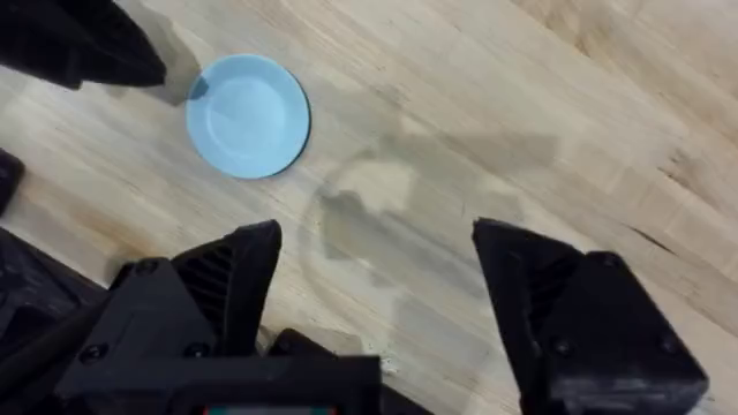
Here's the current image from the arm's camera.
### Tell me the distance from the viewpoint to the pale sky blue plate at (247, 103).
About 39.4 centimetres

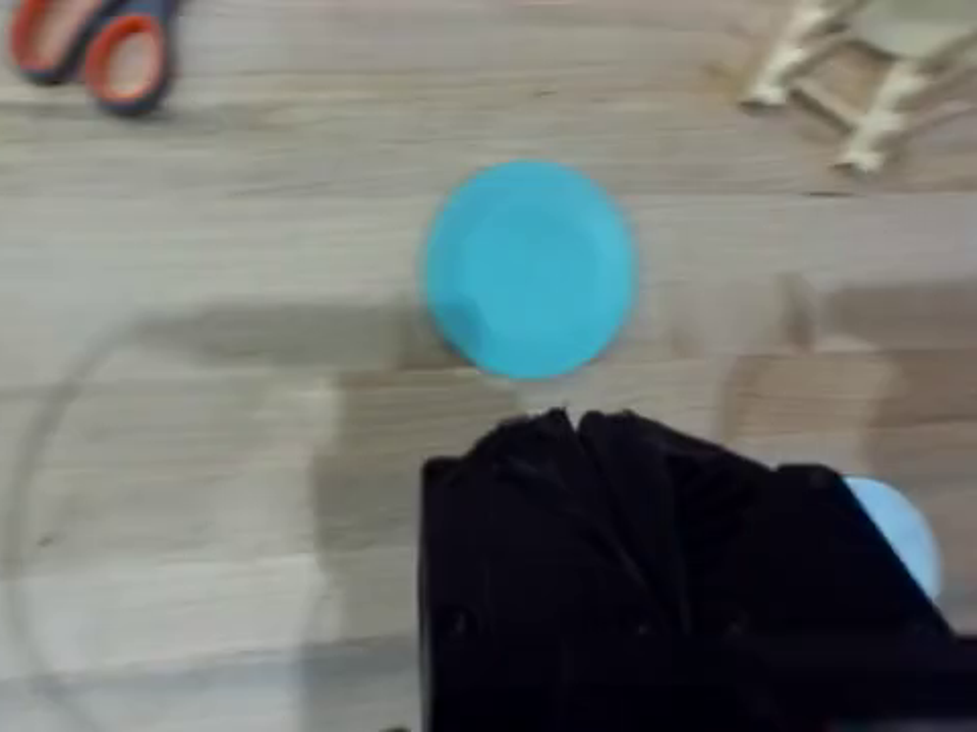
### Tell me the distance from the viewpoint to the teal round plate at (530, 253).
About 39.6 centimetres

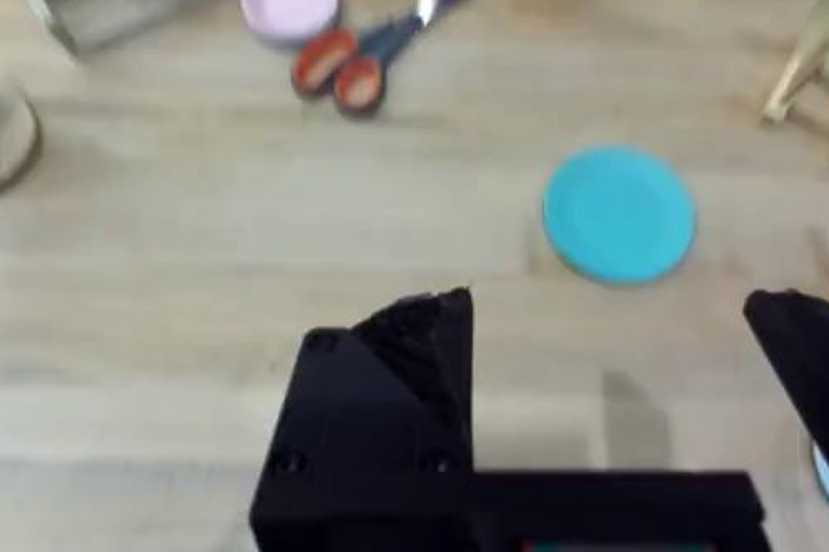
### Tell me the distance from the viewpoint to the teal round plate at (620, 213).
About 46.6 centimetres

